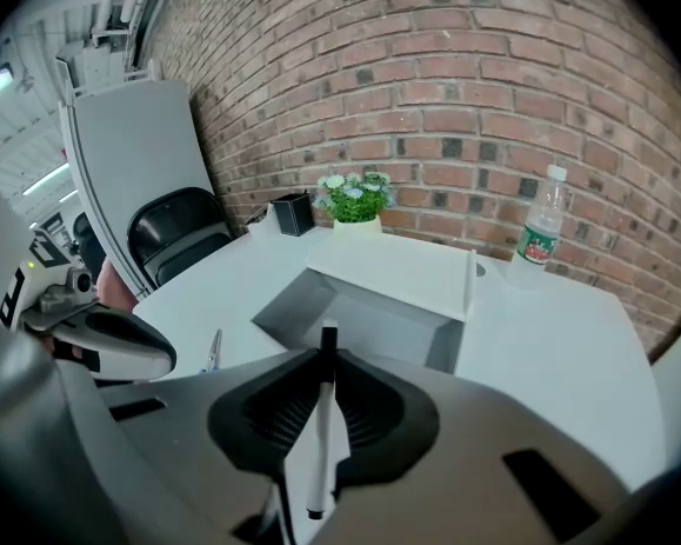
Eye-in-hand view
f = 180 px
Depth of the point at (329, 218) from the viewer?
55.7 centimetres
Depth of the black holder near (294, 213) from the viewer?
50.2 centimetres
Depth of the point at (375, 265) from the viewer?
25.8 centimetres
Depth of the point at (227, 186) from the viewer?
73.5 centimetres
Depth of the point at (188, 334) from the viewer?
26.4 centimetres
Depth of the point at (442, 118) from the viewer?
26.4 centimetres
